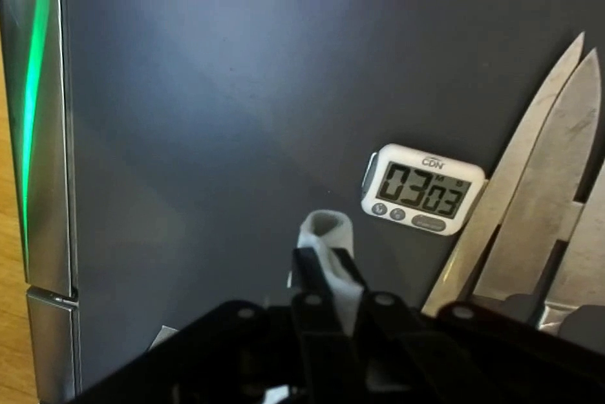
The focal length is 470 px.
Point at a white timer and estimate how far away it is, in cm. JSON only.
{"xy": [426, 188], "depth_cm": 37.2}
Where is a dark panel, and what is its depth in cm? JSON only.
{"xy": [203, 162], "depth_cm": 44.4}
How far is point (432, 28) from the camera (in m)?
0.337
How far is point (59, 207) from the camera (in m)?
0.533
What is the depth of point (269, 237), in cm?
46.2
